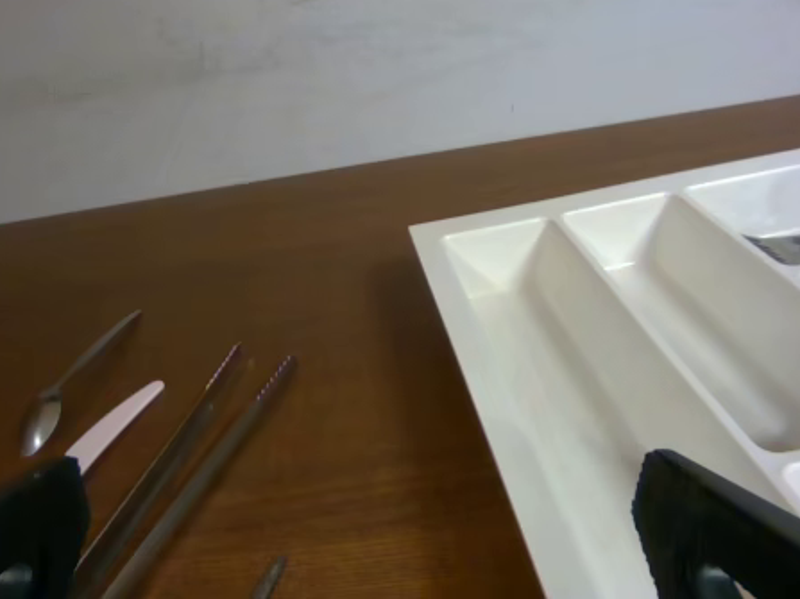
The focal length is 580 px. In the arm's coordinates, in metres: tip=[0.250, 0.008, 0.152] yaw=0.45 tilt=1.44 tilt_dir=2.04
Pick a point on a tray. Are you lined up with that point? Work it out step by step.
Tray: at (646, 340)
Where the gripper would land if lowered straight down: below the image
Gap right in the image ≈ 0.121 m
Gap up in the image ≈ 0.160 m
Image right, in the arm's axes = (cos(yaw), sin(yaw)) = (cos(0.45), sin(0.45)) = (0.900, 0.435)
Image up, in the arm's axes = (-sin(yaw), cos(yaw)) = (-0.435, 0.900)
Move = gap right × image right + gap up × image up = 0.121 × (0.900, 0.435) + 0.160 × (-0.435, 0.900) = (0.039, 0.197) m
Goal = tip + move = (0.250, 0.008) + (0.039, 0.197) = (0.289, 0.205) m
Distance to move = √(0.039² + 0.197²) = 0.201 m
Lined up (within 0.02 m)? 0.201 ≥ 0.02, so no
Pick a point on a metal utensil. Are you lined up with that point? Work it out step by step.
Metal utensil: at (43, 419)
Where the gripper would land if lowered straight down: below the image
Gap right in the image ≈ -0.226 m
Gap up in the image ≈ 0.188 m
Image right, in the arm's axes = (cos(yaw), sin(yaw)) = (cos(0.45), sin(0.45)) = (0.900, 0.435)
Image up, in the arm's axes = (-sin(yaw), cos(yaw)) = (-0.435, 0.900)
Move = gap right × image right + gap up × image up = -0.226 × (0.900, 0.435) + 0.188 × (-0.435, 0.900) = (-0.285, 0.071) m
Goal = tip + move = (0.250, 0.008) + (-0.285, 0.071) = (-0.035, 0.079) m
Distance to move = √((-0.285)² + 0.071²) = 0.294 m
Lined up (within 0.02 m)? 0.294 ≥ 0.02, so no
